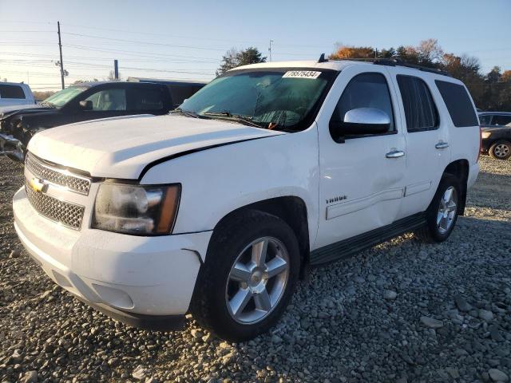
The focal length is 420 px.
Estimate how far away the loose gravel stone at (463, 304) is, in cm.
341.8
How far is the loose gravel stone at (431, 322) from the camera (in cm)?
313.6
